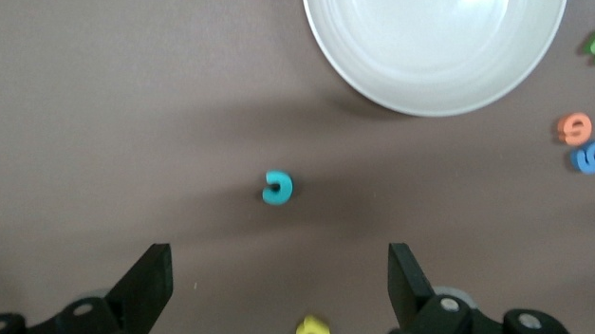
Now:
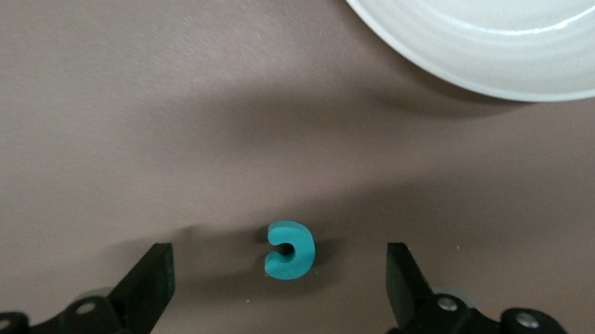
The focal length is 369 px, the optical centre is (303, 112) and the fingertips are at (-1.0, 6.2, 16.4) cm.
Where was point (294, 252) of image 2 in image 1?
[280, 189]
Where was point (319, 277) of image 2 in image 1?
[293, 205]
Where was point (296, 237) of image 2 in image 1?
[281, 181]
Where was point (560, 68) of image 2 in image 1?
[438, 98]
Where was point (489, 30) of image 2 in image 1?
[402, 73]
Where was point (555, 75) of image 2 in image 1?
[434, 101]
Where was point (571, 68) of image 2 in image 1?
[444, 98]
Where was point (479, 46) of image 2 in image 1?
[395, 82]
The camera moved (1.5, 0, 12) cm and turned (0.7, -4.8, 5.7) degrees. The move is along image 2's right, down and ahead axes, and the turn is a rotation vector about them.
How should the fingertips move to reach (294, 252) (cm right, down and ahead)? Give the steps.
Match in image 1: (280, 189)
Lens distortion: small
With the camera's turn undone = (280, 189) rotated by (-0.7, 4.8, -5.7) degrees = (319, 194)
Parallax in y = 194 − 252 = -58 px
Pixels from centre = 194 − 112 = 82 px
Depth = (focal length × move down − pixels from centre × move ahead) ÷ parallax = (369 × 0 − 82 × 12) ÷ (-58) = (0 − 984) ÷ (-58) = -984 ÷ (-58) = 17.0 cm
Right of the camera = (x − centre x) × depth ÷ focal length = (294 − 303) × 17.0 ÷ 369 = -0.4 cm
Down from the camera = (y − centre y) × depth ÷ focal length = (252 − 112) × 17.0 ÷ 369 = 6.4 cm
From the fingertips = (right, down, depth) − fingertips = (-0.4, 6.4, 17.0) − (-1.0, 6.2, 16.4) = (0.6, 0.2, 0.6) cm
Between the fingers? maybe
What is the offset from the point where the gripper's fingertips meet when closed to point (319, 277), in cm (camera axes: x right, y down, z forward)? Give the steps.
Match in image 1: (293, 205)
Lens distortion: small
With the camera's turn undone = (293, 205) rotated by (-0.7, 4.8, -5.7) degrees = (333, 209)
Parallax in y = 209 − 277 = -68 px
Pixels from centre = 209 − 112 = 97 px
Depth = (focal length × move down − pixels from centre × move ahead) ÷ parallax = (369 × 0 − 97 × 12) ÷ (-68) = (0 − 1164) ÷ (-68) = -1164 ÷ (-68) = 17.1 cm
Right of the camera = (x − centre x) × depth ÷ focal length = (319 − 303) × 17.1 ÷ 369 = 0.7 cm
Down from the camera = (y − centre y) × depth ÷ focal length = (277 − 112) × 17.1 ÷ 369 = 7.6 cm
From the fingertips = (right, down, depth) − fingertips = (0.7, 7.6, 17.1) − (-1.0, 6.2, 16.4) = (1.7, 1.4, 0.7) cm
Between the fingers? maybe
